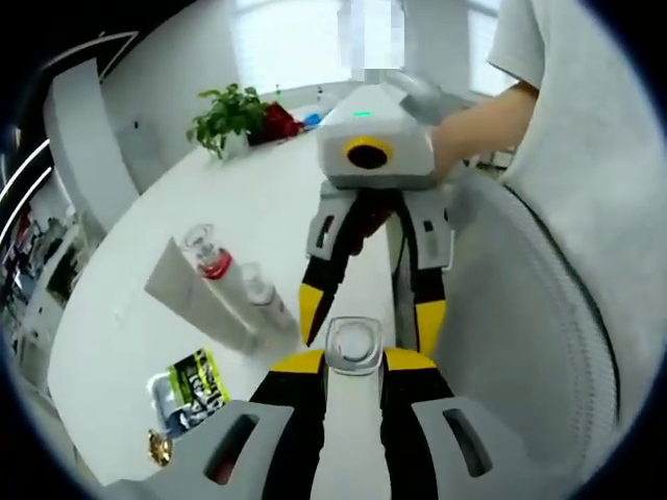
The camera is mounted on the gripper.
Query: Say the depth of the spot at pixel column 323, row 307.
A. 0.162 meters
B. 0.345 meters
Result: A
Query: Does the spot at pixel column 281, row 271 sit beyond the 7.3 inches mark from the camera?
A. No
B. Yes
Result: B
